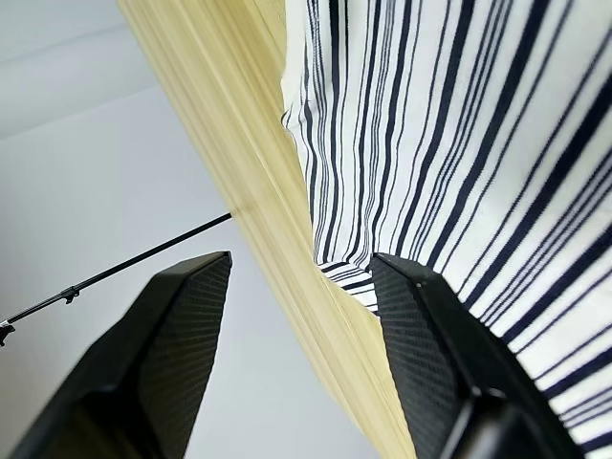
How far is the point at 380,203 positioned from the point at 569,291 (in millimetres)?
91

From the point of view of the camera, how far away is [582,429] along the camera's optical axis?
11.1cm

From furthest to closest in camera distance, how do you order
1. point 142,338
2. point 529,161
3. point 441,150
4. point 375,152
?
point 375,152, point 441,150, point 529,161, point 142,338

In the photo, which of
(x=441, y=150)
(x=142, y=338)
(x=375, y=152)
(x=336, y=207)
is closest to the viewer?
(x=142, y=338)

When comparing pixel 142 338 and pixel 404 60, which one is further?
pixel 404 60

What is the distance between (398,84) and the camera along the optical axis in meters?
0.115

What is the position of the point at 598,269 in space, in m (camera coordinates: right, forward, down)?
(0.083, 0.083, 0.007)

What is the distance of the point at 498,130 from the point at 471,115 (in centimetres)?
1.0

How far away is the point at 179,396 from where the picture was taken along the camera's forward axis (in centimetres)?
6.4

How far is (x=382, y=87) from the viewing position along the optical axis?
0.123 meters

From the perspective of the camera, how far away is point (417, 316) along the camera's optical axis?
64mm

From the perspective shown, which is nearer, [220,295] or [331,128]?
[220,295]

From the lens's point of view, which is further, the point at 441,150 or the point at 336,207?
the point at 336,207

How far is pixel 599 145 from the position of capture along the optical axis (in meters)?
0.070

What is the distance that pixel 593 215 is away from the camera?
0.078 m

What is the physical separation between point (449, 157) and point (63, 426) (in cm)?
12.7

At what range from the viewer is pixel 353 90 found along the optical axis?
0.461 feet

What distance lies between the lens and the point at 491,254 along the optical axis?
0.371 ft

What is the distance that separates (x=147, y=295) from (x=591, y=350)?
136 mm

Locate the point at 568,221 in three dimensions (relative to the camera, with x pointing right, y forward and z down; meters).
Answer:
(0.076, 0.084, -0.007)

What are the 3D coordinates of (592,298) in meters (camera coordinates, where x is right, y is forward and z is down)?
(0.087, 0.088, 0.016)

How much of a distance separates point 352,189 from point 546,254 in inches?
4.28

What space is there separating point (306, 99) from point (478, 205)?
12.3 centimetres
